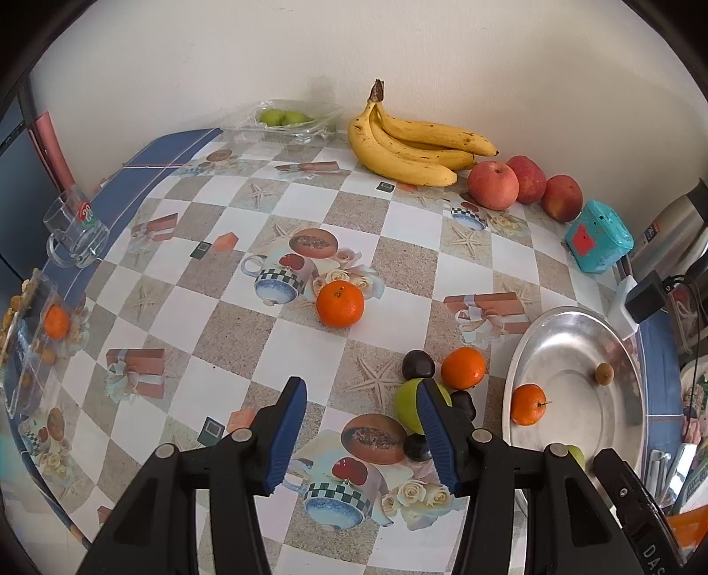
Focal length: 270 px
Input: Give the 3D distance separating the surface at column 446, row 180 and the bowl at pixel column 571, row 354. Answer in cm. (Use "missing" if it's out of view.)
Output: ~26.6 centimeters
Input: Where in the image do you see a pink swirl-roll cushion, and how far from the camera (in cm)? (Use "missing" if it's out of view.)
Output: missing
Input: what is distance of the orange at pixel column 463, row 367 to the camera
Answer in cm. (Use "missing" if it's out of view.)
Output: ~19.4 centimeters
